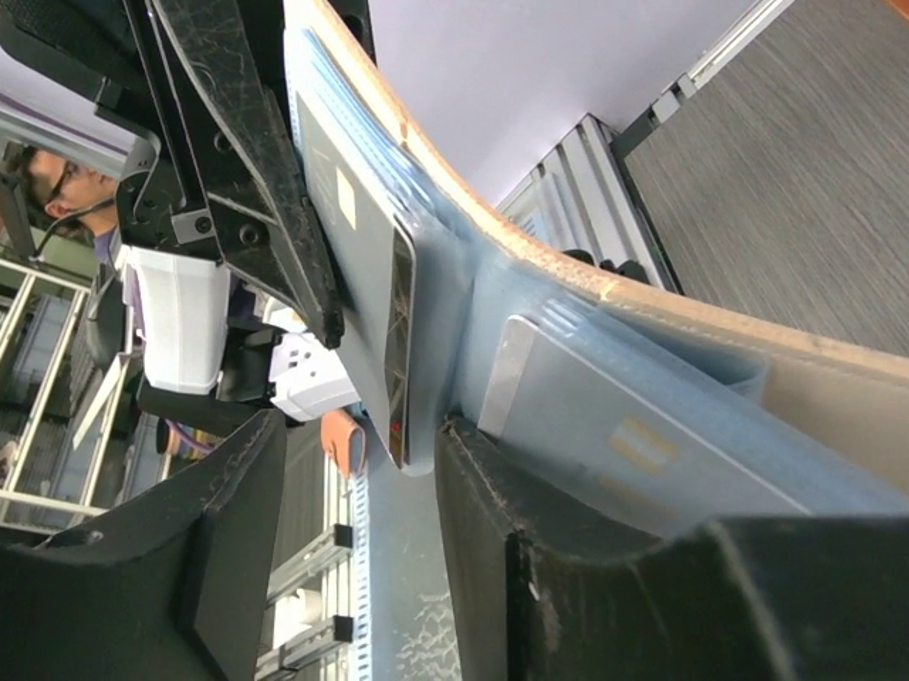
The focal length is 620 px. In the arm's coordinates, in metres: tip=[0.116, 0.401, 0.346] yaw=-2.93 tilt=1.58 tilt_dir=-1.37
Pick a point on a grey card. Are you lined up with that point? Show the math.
Grey card: pixel (357, 241)
Where the gripper would land if lowered straight down: (373, 428)
Gap right in the picture ≈ 0.039 m (as if seen from straight overhead; perspective puts the point's pixel left of the landing spot)
Gap up in the picture ≈ 0.013 m
Picture right, in the arm's axes = (cos(yaw), sin(yaw)) = (cos(-2.93), sin(-2.93)) = (-0.978, -0.210)
Picture up, in the arm's axes = (-sin(yaw), cos(yaw)) = (0.210, -0.978)
Move = gap right × picture right + gap up × picture up = 0.039 × (-0.978, -0.210) + 0.013 × (0.210, -0.978) = (-0.035, -0.021) m
Goal = tip + move = (0.116, 0.401) + (-0.035, -0.021) = (0.081, 0.380) m
Distance to move = √((-0.035)² + (-0.021)²) = 0.041 m
Lined up (within 0.02 m)? 0.041 ≥ 0.02, so no
